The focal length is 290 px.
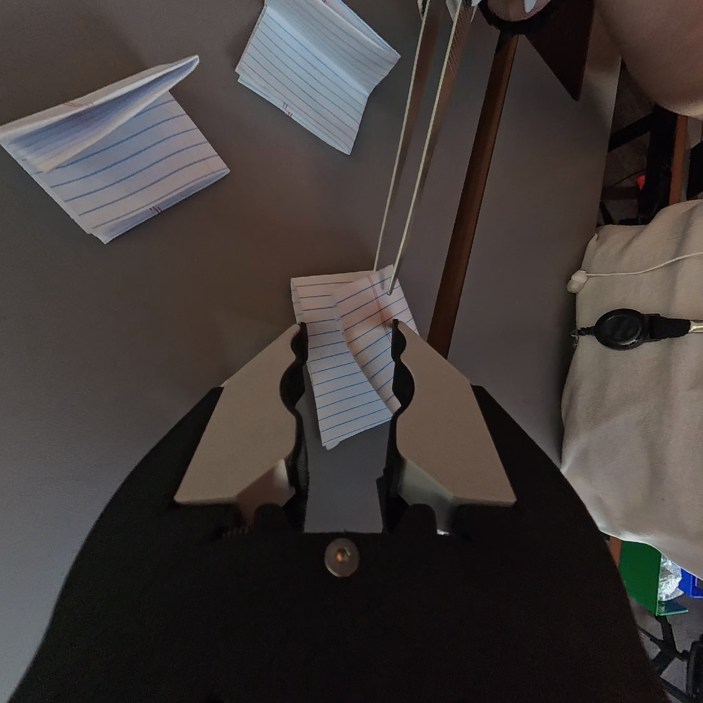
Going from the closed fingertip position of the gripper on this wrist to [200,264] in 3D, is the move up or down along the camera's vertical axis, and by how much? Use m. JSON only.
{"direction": "up", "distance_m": 0.026}

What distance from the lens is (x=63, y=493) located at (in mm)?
112

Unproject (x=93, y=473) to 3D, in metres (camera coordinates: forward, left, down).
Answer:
(0.116, 0.101, 0.048)

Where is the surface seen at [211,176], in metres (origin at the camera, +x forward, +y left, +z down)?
(0.135, 0.064, -0.080)

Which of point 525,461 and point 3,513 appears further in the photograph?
point 3,513

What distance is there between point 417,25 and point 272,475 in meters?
0.288

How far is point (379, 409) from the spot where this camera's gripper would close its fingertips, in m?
0.055

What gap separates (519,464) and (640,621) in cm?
428.5

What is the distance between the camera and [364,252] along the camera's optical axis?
0.176m

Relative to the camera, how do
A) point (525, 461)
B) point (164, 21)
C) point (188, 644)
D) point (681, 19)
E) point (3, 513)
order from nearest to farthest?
point (188, 644) → point (525, 461) → point (3, 513) → point (164, 21) → point (681, 19)

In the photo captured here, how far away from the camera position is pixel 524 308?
246 mm

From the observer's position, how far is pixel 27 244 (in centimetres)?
10.9

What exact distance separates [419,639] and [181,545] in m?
0.044

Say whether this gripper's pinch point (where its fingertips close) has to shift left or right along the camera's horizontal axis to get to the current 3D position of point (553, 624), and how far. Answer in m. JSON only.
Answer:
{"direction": "right", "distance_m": 0.030}

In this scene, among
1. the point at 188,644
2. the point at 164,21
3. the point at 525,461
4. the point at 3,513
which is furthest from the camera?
the point at 164,21

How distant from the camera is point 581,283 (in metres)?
0.270

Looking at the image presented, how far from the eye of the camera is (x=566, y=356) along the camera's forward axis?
0.899 feet

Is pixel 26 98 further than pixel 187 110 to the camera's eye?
No

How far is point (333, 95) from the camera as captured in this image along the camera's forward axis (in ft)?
0.549

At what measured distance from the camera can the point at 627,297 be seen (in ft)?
0.787

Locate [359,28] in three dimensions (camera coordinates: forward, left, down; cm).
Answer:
(13.1, -0.4, -14.4)

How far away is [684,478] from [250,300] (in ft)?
1.012

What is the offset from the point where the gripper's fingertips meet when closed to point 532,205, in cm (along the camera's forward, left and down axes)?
(10.2, -15.7, -11.2)

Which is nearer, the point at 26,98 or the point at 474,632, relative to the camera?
the point at 474,632

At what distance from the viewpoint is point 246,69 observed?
14.1 cm

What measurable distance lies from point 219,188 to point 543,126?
0.293 m

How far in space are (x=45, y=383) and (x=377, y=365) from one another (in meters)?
0.136
